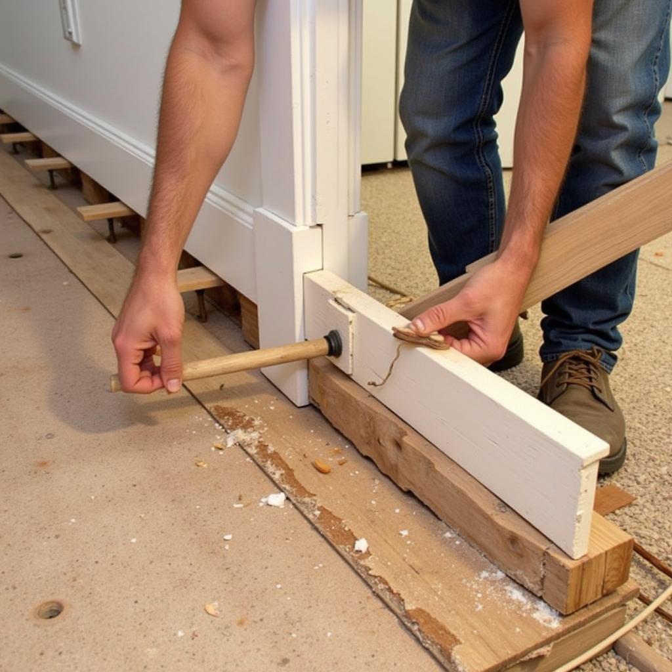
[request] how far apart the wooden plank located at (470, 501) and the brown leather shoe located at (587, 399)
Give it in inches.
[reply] Around 12 inches
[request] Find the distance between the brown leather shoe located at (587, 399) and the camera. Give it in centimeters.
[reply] Around 166 centimeters
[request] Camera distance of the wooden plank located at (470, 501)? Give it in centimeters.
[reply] Around 145 centimeters
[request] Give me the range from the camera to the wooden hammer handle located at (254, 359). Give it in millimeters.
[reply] Around 1665 millimeters
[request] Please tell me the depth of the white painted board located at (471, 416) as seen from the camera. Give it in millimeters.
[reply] Around 1448 millimeters
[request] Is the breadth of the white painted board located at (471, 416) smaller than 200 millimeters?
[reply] Yes
